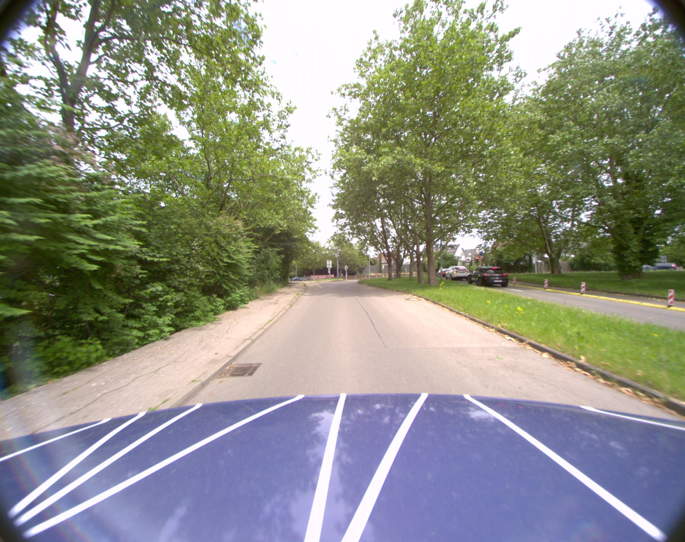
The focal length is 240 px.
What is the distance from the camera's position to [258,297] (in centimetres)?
1335

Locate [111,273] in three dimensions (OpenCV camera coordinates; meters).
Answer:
(-4.02, 0.00, 4.16)

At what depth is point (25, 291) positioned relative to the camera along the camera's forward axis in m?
3.54

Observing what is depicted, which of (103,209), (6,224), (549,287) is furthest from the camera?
(549,287)

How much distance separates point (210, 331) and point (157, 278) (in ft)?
6.00

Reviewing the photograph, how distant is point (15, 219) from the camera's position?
104 inches

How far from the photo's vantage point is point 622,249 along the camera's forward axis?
58.5 ft

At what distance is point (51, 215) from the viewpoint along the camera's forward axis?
3232mm

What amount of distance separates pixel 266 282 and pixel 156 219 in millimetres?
12909

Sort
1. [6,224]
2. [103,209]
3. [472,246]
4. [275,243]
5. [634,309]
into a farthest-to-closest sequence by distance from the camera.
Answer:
[472,246] → [275,243] → [634,309] → [103,209] → [6,224]

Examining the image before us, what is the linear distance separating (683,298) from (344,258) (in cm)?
6311

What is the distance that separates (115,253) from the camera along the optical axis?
3965 millimetres

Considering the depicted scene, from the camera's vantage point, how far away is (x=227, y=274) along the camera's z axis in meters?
8.56

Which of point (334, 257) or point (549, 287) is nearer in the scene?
point (549, 287)

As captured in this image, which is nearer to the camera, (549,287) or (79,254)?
(79,254)

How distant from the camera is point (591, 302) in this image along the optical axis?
37.1 feet

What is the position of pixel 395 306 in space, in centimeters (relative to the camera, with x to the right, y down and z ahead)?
(219, 139, 1018)

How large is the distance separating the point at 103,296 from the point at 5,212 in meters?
1.74

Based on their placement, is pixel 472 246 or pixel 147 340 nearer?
pixel 147 340

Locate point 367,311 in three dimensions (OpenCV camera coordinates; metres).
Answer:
(0.91, 1.44, 9.29)

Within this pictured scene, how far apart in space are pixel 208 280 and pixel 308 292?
36.2 ft

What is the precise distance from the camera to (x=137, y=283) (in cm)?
467

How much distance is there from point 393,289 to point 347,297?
4.69 m
